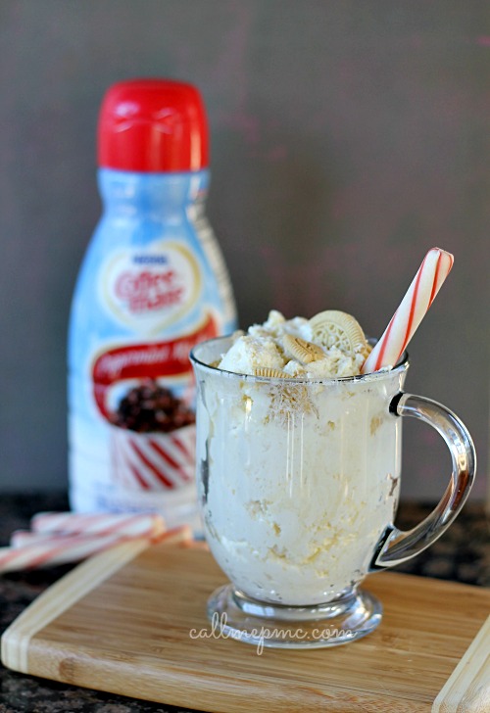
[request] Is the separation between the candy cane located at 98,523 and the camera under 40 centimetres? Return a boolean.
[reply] false
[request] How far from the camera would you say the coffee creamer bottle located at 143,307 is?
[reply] 83.1 centimetres
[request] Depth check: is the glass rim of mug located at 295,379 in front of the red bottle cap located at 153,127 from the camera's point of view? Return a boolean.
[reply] true
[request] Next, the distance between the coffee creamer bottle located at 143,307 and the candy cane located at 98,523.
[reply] 12.0 centimetres
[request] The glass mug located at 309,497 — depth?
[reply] 66.4 centimetres
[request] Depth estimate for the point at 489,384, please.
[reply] 89.8 centimetres
